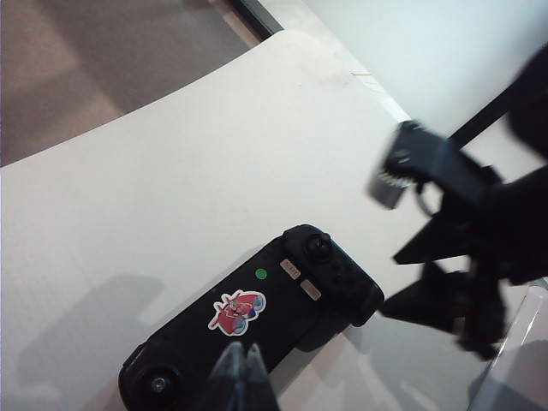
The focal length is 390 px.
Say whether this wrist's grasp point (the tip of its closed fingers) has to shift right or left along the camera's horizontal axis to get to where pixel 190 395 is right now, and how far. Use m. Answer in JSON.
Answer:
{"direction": "left", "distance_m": 0.053}

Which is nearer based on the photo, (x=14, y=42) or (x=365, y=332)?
(x=365, y=332)

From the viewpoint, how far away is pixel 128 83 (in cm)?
136.5

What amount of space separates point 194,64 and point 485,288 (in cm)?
149.6

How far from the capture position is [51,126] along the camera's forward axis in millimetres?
1193

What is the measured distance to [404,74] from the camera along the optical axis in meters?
1.256

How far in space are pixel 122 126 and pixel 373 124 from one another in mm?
322

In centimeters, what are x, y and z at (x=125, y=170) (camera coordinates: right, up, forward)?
(-14.9, 3.4, 37.2)

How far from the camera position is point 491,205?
0.231 meters

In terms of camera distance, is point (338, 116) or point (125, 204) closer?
point (125, 204)

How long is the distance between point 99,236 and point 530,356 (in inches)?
18.60

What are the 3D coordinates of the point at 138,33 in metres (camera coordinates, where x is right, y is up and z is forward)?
(-0.543, 0.656, 1.484)

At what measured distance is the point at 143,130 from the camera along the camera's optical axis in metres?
0.399

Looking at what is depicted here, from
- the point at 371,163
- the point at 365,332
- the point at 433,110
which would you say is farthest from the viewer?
the point at 433,110

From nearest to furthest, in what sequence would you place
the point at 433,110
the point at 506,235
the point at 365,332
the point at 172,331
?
the point at 506,235
the point at 172,331
the point at 365,332
the point at 433,110

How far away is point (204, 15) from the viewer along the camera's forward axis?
5.447 ft

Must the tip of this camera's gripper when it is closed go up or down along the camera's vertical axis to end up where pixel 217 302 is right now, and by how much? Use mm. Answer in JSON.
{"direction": "down", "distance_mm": 40}

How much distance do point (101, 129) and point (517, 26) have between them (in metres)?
1.059

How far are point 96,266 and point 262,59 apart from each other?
33.6 centimetres

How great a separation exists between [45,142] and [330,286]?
114.0 cm

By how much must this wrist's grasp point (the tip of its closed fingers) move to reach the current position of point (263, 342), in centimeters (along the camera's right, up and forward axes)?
(-0.5, -7.1, 21.7)

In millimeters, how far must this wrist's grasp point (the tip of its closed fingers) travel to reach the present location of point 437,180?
172

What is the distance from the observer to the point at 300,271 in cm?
35.2

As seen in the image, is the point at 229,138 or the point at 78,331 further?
the point at 229,138

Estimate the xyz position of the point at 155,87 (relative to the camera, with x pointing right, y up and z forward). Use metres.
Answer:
(-0.451, 0.426, 1.399)

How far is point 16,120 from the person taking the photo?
1.164m

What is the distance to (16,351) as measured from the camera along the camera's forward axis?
27.7cm
